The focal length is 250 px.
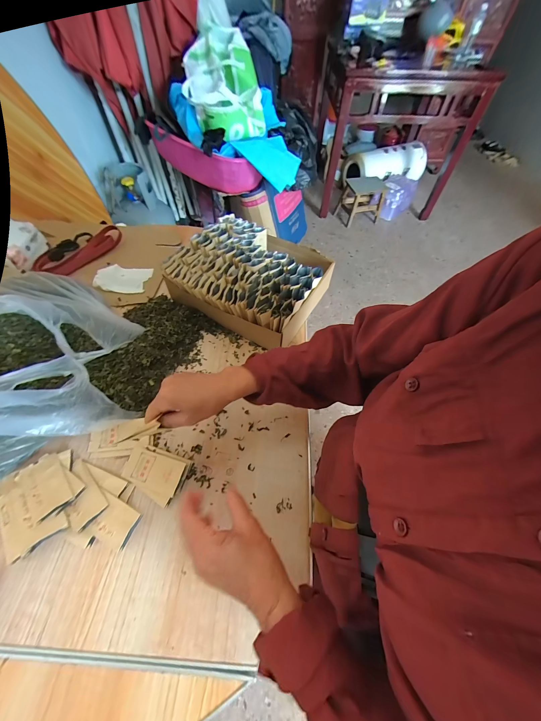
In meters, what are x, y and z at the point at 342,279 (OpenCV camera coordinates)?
(0.514, -0.576, 1.821)

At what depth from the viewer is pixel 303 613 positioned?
0.222 metres

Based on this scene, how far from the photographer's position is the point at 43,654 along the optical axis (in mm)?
323

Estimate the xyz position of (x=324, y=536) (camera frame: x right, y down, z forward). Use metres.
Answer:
(0.065, 0.211, 0.306)

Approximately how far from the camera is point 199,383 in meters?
0.335

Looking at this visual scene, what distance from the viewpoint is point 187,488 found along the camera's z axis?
423 mm

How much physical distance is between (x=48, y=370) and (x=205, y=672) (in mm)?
503

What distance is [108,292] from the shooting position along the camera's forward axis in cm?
65.5

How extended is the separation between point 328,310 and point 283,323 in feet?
4.026

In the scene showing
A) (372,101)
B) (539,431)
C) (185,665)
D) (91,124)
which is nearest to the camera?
(539,431)

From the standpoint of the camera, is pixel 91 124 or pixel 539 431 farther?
pixel 91 124

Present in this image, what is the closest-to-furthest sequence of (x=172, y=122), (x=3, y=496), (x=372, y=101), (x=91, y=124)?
(x=3, y=496) → (x=172, y=122) → (x=91, y=124) → (x=372, y=101)

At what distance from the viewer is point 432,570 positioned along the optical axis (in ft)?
0.540

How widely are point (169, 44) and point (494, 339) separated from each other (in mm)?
1627

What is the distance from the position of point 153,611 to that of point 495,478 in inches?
17.40

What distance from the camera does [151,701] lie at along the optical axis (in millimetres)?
313

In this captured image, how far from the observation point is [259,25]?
5.891 feet

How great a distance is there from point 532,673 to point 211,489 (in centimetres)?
38.6

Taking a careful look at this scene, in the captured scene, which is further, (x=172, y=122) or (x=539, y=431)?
(x=172, y=122)

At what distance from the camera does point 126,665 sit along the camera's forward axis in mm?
321

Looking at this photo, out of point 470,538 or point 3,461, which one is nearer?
point 470,538

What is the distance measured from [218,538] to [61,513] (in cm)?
29.9

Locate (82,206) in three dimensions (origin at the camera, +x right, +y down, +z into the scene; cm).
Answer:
(-71.5, -58.8, 97.2)
